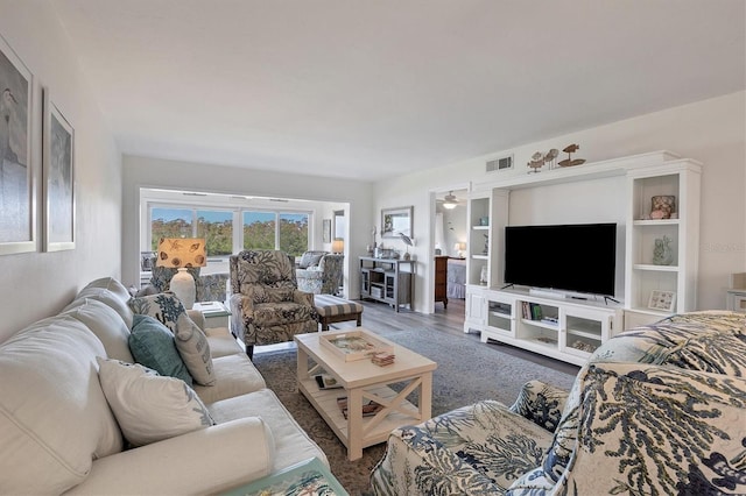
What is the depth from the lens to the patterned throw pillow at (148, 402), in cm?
100.9
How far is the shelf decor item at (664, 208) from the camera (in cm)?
290.8
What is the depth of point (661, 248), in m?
2.98
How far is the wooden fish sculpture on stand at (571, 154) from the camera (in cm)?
342.7
